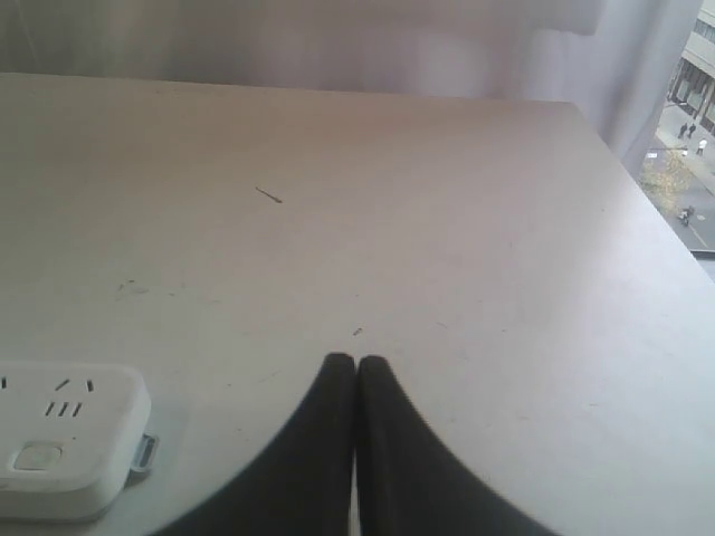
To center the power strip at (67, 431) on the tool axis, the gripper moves 0.122 m left and 0.086 m down.
